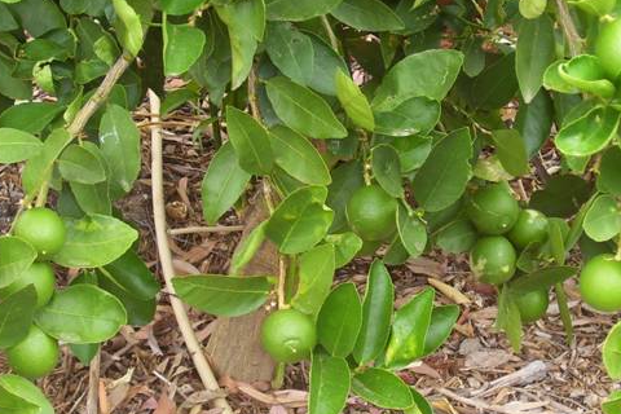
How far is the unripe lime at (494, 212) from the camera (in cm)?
172.0
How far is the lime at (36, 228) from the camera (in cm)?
169.0
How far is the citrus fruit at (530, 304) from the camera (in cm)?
183.0
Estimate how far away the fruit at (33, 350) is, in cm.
164.0
